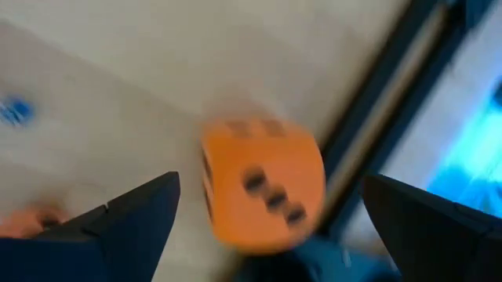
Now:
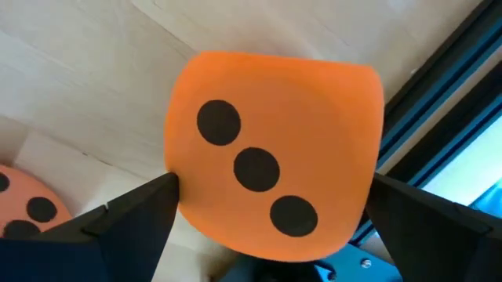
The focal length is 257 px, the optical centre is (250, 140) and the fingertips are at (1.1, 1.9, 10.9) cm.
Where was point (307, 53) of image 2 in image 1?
[266, 107]
